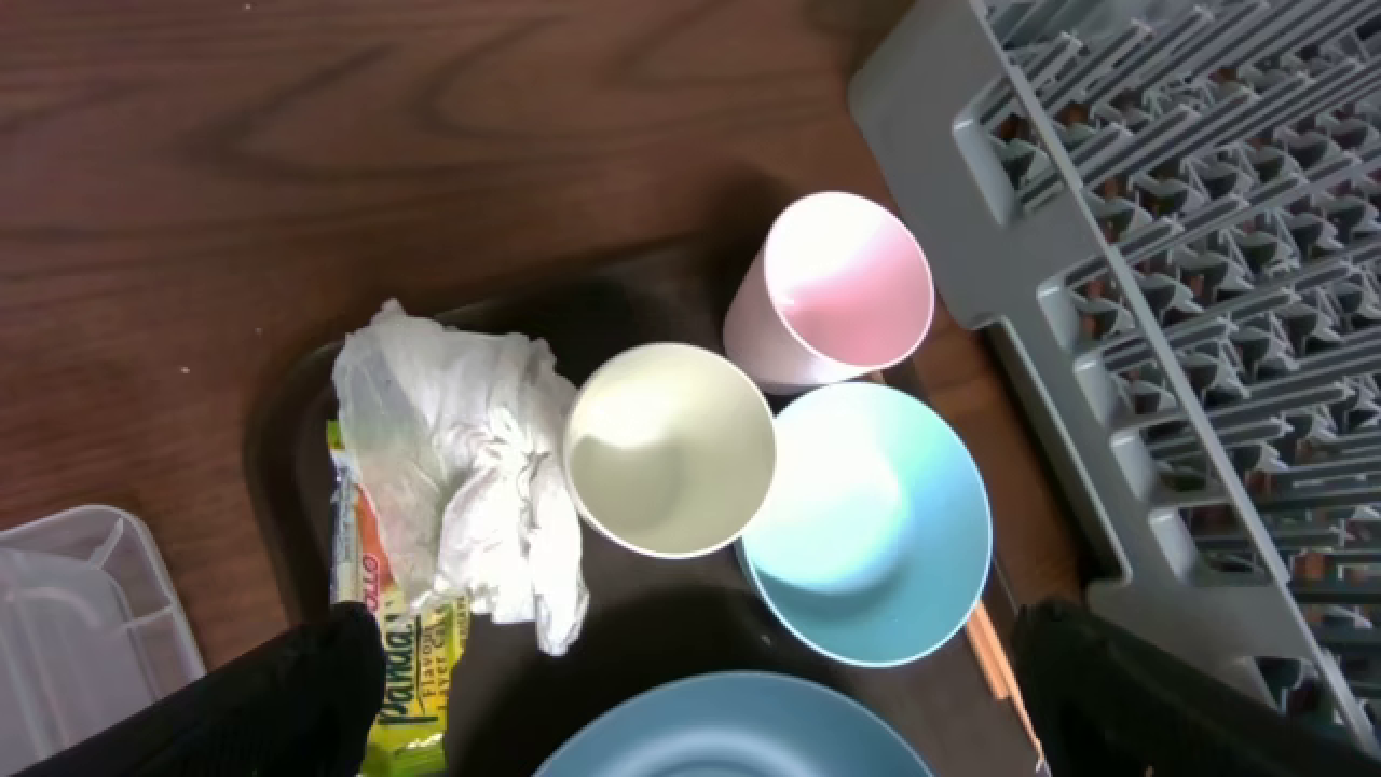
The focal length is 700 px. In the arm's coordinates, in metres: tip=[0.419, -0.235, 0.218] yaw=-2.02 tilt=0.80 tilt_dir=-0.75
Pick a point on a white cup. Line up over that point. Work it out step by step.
White cup: at (670, 445)
Where the gripper would land: (541, 617)
Offset right in the picture ≈ 0.042 m
Offset up in the picture ≈ 0.066 m
Picture right, in the arm's axes = (cos(yaw), sin(yaw)) = (cos(-2.02), sin(-2.02)) = (-0.434, -0.901)
Picture up, in the arm's axes = (-sin(yaw), cos(yaw)) = (0.901, -0.434)
Move = offset right × picture right + offset up × picture up = 0.042 × (-0.434, -0.901) + 0.066 × (0.901, -0.434) = (0.041, -0.066) m
New position = tip + move = (0.419, -0.235) + (0.041, -0.066) = (0.460, -0.301) m
Length of the move = √(0.041² + (-0.066)²) = 0.078 m
Lined up before moving (within 0.02 m)? 0.078 ≥ 0.02, so no
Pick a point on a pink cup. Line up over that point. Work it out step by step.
Pink cup: at (831, 311)
Where the gripper would land: (541, 617)
Offset right in the picture ≈ 0.121 m
Offset up in the picture ≈ 0.137 m
Picture right, in the arm's axes = (cos(yaw), sin(yaw)) = (cos(-2.02), sin(-2.02)) = (-0.434, -0.901)
Picture up, in the arm's axes = (-sin(yaw), cos(yaw)) = (0.901, -0.434)
Move = offset right × picture right + offset up × picture up = 0.121 × (-0.434, -0.901) + 0.137 × (0.901, -0.434) = (0.071, -0.168) m
New position = tip + move = (0.419, -0.235) + (0.071, -0.168) = (0.490, -0.403) m
Length of the move = √(0.071² + (-0.168)²) = 0.182 m
Lined up before moving (within 0.02 m)? 0.182 ≥ 0.02, so no
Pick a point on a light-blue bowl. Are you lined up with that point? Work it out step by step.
Light-blue bowl: at (866, 551)
Where the gripper would land: (541, 617)
Offset right in the picture ≈ 0.153 m
Offset up in the picture ≈ 0.031 m
Picture right, in the arm's axes = (cos(yaw), sin(yaw)) = (cos(-2.02), sin(-2.02)) = (-0.434, -0.901)
Picture up, in the arm's axes = (-sin(yaw), cos(yaw)) = (0.901, -0.434)
Move = offset right × picture right + offset up × picture up = 0.153 × (-0.434, -0.901) + 0.031 × (0.901, -0.434) = (-0.038, -0.151) m
New position = tip + move = (0.419, -0.235) + (-0.038, -0.151) = (0.381, -0.386) m
Length of the move = √((-0.038)² + (-0.151)²) = 0.156 m
Lined up (within 0.02 m)? 0.156 ≥ 0.02, so no
